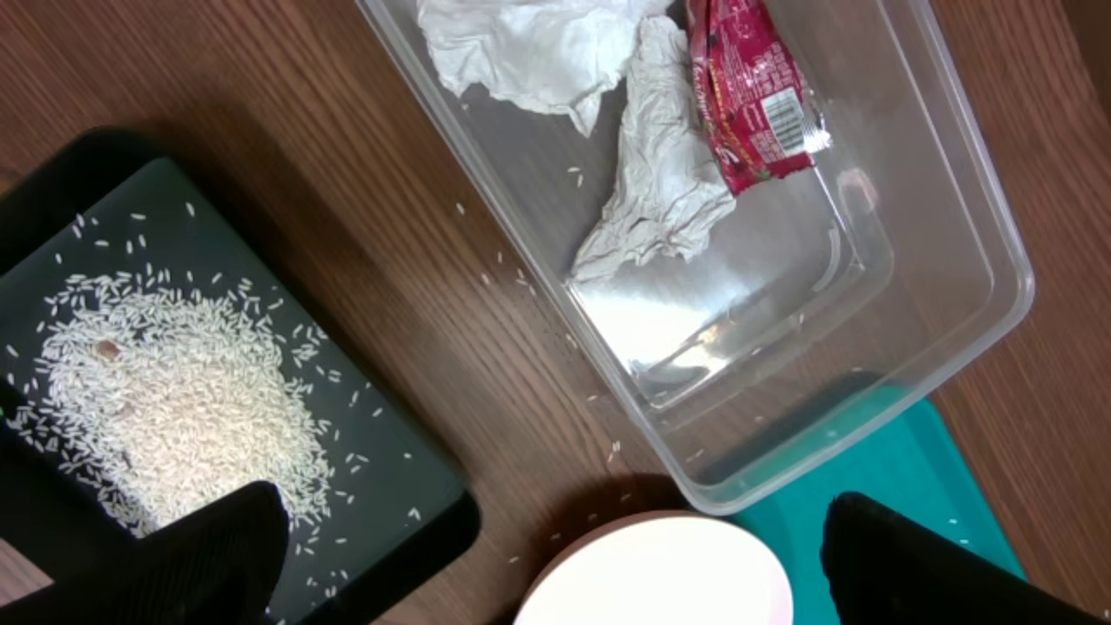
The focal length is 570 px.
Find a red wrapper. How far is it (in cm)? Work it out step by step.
Position in the image: (750, 87)
Edges: (698, 101), (797, 73)
Span in pixels = √((797 − 698)² + (101 − 73)²) = 103 px
Physical span ≈ 5.3 cm
Distance = focal length × physical span / span in pixels = 570 × 5.3 / 103 = 29.3 cm
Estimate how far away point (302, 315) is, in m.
0.307
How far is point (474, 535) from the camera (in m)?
0.330
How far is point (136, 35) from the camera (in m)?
0.274
